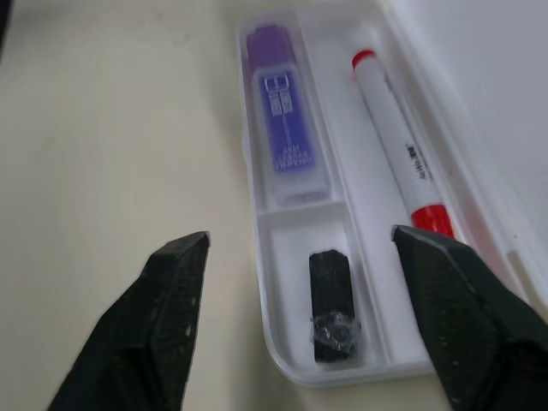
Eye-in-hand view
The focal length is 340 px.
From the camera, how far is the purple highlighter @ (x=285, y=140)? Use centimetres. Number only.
17.0

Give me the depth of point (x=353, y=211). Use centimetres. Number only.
15.2

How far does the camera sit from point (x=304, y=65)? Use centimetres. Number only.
19.5

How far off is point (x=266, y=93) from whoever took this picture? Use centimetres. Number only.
18.4

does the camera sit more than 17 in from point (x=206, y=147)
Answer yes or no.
no

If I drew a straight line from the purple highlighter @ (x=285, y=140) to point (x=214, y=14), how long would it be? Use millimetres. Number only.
128

